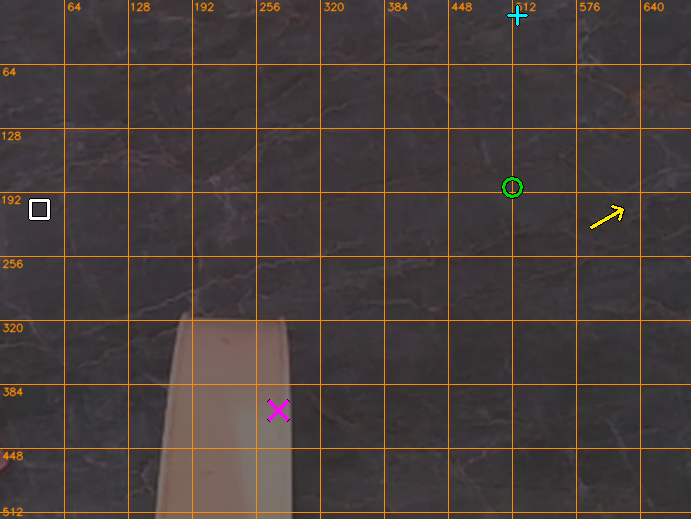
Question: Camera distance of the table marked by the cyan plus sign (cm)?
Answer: 36.2

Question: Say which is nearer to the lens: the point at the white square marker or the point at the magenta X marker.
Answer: point at the magenta X marker

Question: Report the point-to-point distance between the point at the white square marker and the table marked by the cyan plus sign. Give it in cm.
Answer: 19.3

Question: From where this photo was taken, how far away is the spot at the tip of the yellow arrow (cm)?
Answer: 32.4

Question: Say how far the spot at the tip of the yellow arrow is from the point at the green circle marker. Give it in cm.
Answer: 3.6

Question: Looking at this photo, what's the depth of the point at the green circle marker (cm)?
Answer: 32.6

